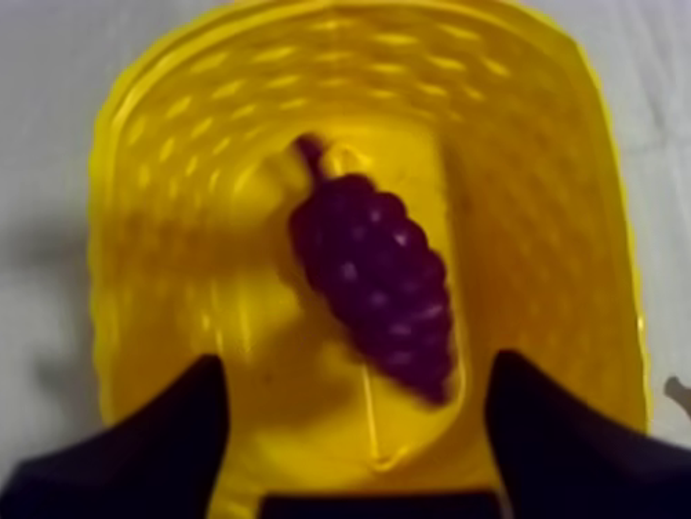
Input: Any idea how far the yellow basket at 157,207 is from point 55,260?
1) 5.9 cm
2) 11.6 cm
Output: 2) 11.6 cm
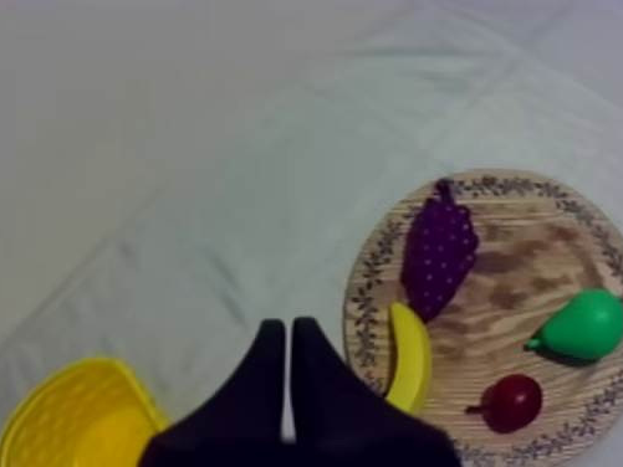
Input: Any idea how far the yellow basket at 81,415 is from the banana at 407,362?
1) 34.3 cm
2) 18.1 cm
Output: 1) 34.3 cm
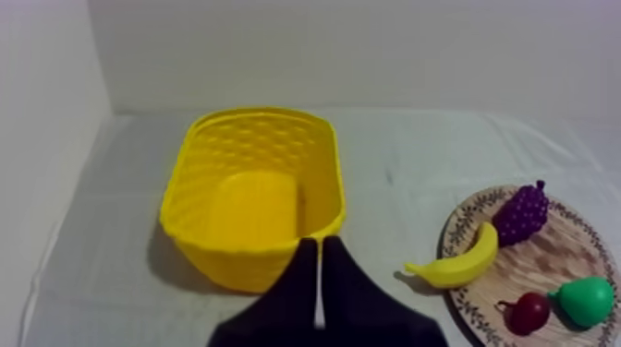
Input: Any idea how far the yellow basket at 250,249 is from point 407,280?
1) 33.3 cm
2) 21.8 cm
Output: 2) 21.8 cm
